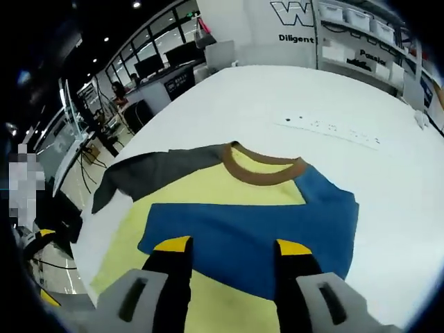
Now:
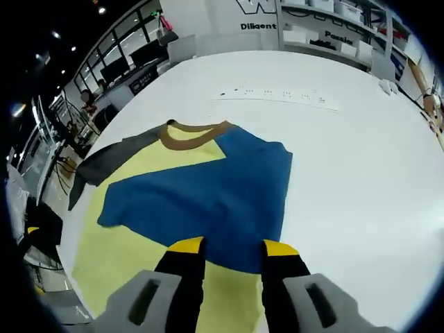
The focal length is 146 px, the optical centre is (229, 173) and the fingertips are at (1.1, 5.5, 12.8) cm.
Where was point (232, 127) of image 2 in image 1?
[309, 167]
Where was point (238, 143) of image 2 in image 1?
[317, 188]
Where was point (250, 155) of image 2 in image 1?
[328, 205]
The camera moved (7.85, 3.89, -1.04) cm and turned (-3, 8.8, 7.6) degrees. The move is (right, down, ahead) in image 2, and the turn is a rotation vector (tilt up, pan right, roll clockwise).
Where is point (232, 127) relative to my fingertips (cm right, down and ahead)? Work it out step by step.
Same point in image 1: (309, 167)
Lens distortion: too large to triangulate
Depth by eye ≈ 22.1 cm
Right of the camera ≈ 0.5 cm
Down from the camera ≈ -7.3 cm
From the fingertips = (right, down, depth) − fingertips = (0.5, -7.3, 22.1) − (1.1, 5.5, 12.8) = (-0.6, -12.8, 9.3) cm
Would the fingertips close on that exact spot? no
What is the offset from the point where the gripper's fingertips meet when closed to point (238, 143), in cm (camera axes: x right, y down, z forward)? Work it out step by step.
Same point in image 1: (317, 188)
Lens distortion: too large to triangulate
Depth by eye ≈ 20.1 cm
Right of the camera ≈ 1.3 cm
Down from the camera ≈ -4.3 cm
From the fingertips = (right, down, depth) − fingertips = (1.3, -4.3, 20.1) − (1.1, 5.5, 12.8) = (0.2, -9.8, 7.3) cm
Would the fingertips close on that exact spot? no
